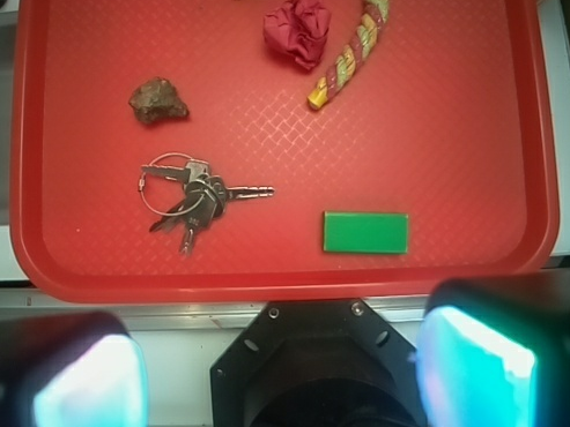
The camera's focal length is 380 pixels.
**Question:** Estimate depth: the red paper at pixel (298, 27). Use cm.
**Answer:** I'd estimate 25.9 centimeters.

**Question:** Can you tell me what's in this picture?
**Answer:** A red tray seen from above holds a bunch of keys on a wire ring, a brown rock, a green block, a crumpled reddish-pink item and a piece of multicoloured twisted rope-like material.

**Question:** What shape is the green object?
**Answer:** It is a rectangular block.

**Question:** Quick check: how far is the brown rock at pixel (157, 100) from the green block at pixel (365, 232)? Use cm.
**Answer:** My estimate is 17.5 centimeters.

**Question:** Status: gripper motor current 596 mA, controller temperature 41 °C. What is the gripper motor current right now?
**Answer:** 596 mA

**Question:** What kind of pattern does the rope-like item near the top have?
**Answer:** Twisted, multicoloured stripes

